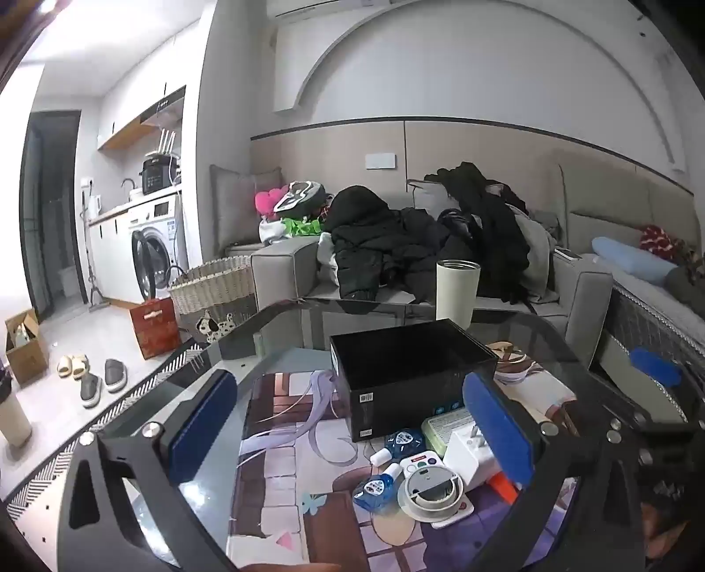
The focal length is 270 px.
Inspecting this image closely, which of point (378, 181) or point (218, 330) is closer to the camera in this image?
point (218, 330)

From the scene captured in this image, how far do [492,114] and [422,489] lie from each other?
1705 millimetres

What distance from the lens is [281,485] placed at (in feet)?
0.64

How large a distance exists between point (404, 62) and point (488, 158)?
787 millimetres

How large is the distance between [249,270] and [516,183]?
1455mm

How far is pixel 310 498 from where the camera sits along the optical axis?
185 mm

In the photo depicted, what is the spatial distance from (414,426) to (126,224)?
2.24 meters

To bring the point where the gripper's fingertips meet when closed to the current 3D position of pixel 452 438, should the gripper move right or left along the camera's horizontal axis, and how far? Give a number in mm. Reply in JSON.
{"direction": "right", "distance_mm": 88}

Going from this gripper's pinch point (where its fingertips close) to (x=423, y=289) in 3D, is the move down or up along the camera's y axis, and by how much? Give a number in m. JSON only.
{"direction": "up", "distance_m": 0.045}

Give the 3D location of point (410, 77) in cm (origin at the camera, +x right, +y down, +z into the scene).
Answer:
(35.5, -127.6, 120.1)

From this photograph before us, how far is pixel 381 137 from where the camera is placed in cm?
135.4

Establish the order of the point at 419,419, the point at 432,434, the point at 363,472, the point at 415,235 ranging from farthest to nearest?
the point at 415,235 > the point at 419,419 > the point at 432,434 > the point at 363,472

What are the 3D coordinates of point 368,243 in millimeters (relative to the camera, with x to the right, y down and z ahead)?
(70, -197, 1073)

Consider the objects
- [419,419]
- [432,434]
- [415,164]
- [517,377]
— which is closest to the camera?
[432,434]

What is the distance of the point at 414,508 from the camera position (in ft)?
0.51

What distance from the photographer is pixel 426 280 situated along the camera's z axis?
90.4cm

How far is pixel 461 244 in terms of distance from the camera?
0.88 m

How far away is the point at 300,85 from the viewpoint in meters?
1.31

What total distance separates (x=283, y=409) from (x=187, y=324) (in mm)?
1025

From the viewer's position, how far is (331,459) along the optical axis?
23.0 centimetres

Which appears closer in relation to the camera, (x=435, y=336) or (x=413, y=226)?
(x=435, y=336)

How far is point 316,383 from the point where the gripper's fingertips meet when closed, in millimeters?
242

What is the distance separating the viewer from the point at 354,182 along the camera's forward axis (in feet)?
4.82

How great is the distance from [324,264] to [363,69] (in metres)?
1.29

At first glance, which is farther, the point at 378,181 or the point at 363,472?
the point at 378,181

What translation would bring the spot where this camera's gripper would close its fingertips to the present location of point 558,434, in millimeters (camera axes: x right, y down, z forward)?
(60, 6, -79)

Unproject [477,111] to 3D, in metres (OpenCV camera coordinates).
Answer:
(0.726, -1.035, 1.163)
